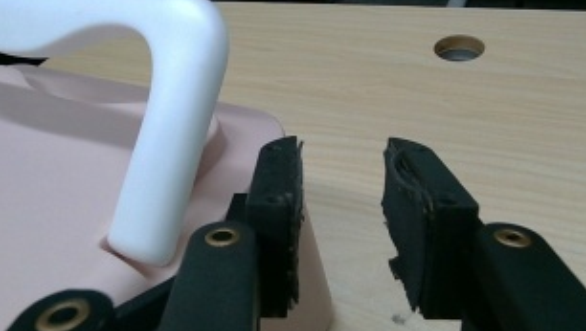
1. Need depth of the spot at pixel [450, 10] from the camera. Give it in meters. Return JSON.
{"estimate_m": 0.469}
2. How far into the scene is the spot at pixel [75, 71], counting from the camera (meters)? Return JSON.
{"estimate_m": 0.550}
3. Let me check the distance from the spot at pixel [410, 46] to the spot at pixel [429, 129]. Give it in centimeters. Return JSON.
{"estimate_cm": 13.1}
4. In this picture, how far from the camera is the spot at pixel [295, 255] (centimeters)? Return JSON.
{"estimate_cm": 8.3}
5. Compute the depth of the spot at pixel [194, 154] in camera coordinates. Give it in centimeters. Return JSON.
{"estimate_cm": 13.8}
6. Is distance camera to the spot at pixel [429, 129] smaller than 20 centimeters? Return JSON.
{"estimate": false}
